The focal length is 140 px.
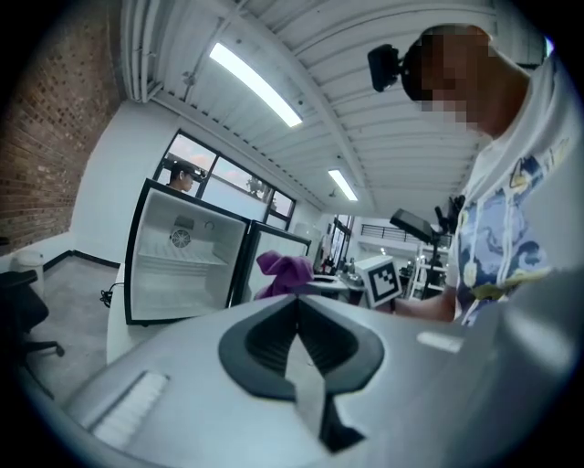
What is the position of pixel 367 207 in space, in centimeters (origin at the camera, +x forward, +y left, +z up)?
(363.8, -208.3, 60.2)

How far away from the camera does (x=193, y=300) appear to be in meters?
0.50

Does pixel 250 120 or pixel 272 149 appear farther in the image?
pixel 272 149

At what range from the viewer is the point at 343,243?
14.035 ft

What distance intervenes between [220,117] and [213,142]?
0.54 m

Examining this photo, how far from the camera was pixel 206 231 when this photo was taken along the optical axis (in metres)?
0.58

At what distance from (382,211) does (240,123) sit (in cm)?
395.4

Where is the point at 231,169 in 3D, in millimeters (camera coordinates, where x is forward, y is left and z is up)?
(2656, 1345, 1271)

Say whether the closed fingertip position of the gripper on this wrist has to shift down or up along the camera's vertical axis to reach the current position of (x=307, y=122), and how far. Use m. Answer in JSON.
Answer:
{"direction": "up", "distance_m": 1.549}

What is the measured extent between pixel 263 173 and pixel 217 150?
1133mm

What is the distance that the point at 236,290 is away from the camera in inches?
19.67

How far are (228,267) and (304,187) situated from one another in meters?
3.65

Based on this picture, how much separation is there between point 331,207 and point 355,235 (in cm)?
118.9

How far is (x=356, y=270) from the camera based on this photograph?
225mm

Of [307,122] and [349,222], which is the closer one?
[307,122]

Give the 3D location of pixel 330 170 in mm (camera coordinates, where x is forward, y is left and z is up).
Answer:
(2087, -589, 947)

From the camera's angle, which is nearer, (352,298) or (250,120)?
(352,298)

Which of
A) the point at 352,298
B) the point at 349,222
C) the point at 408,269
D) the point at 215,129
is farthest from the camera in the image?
the point at 349,222

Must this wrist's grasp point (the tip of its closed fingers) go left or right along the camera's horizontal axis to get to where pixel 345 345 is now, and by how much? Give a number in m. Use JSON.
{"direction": "right", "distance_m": 0.020}

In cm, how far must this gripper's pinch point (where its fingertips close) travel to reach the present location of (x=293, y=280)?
10.2

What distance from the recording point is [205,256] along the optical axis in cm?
53.5

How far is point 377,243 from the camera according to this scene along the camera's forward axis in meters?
3.71

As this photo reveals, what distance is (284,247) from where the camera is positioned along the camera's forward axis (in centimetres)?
65.3

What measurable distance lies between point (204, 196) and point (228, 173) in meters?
0.71

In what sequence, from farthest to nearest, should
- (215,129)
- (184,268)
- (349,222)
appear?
(349,222) > (215,129) > (184,268)

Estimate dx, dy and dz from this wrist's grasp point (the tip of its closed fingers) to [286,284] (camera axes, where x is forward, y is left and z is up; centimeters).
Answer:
(9.8, 2.0, -3.5)

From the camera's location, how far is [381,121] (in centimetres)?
122.3
